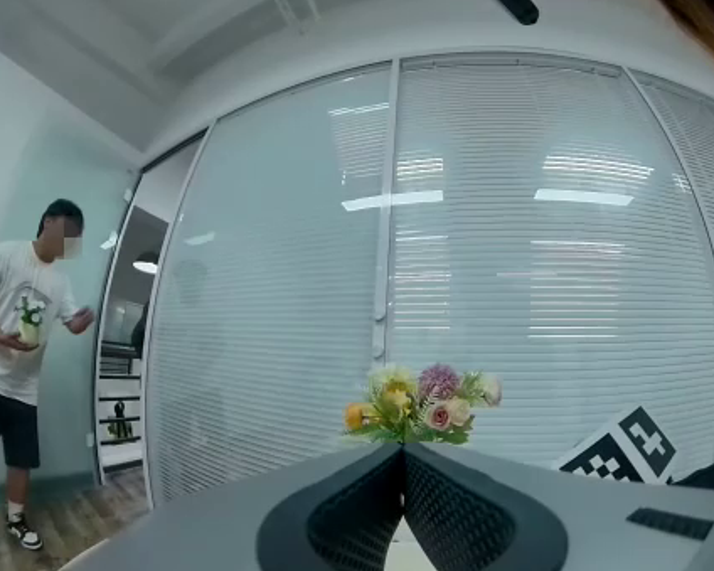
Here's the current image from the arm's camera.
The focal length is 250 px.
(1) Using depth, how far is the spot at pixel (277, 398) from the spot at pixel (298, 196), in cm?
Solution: Around 67.1 cm.
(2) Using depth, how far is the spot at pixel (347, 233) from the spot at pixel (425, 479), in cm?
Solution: Around 73.7 cm.
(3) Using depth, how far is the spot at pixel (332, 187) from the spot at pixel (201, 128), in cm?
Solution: Around 123.1 cm.
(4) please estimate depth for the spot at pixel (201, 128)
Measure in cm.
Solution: Around 139.8 cm.
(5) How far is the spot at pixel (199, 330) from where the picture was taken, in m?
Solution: Around 0.892 m.
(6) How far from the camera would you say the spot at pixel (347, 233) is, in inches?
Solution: Around 30.5 in.
